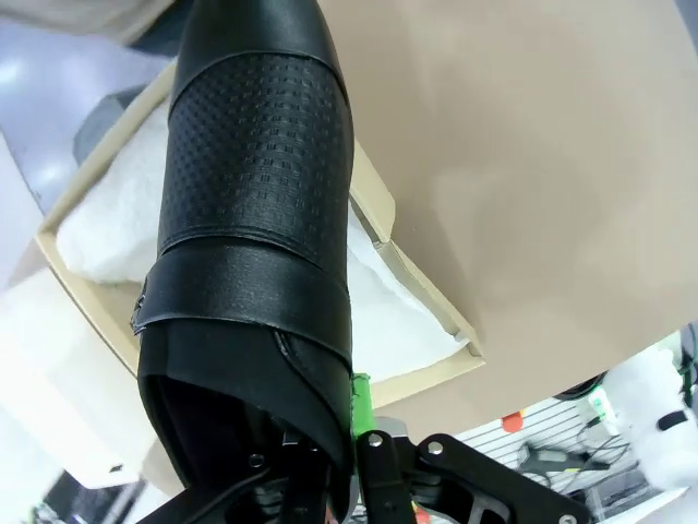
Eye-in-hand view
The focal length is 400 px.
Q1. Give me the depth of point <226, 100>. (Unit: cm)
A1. 10.7 centimeters

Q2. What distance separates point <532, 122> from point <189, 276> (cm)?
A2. 36.0 centimeters

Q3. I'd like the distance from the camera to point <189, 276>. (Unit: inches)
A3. 3.7 inches

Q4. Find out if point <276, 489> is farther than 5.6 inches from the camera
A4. no

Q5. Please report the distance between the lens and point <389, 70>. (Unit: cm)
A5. 33.9 centimeters

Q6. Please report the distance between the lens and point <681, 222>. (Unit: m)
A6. 0.346 meters

